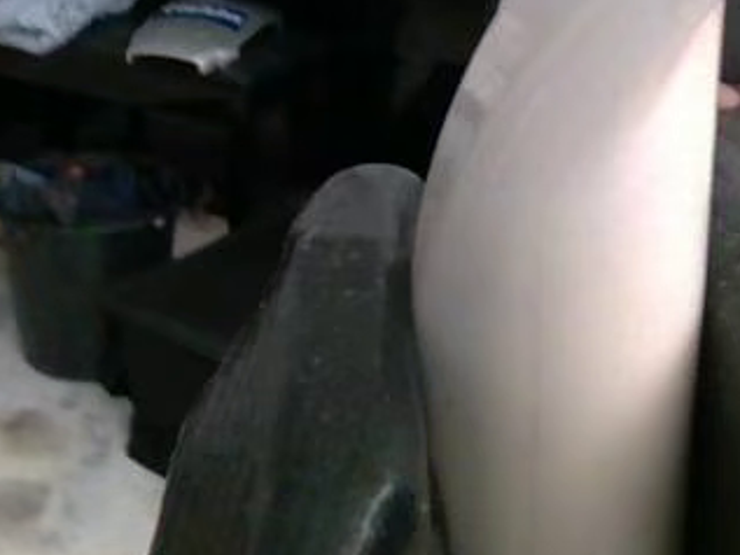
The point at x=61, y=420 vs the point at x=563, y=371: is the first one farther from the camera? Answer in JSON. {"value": true}
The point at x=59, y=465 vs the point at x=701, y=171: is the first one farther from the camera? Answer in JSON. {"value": true}
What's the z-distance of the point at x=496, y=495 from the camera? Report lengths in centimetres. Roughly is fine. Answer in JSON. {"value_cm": 7}
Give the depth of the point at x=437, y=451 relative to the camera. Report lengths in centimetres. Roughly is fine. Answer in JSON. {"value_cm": 7}
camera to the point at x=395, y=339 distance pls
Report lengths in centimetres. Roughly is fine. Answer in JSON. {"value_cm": 7}
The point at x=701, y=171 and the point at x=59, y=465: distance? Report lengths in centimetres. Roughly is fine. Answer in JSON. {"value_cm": 123}
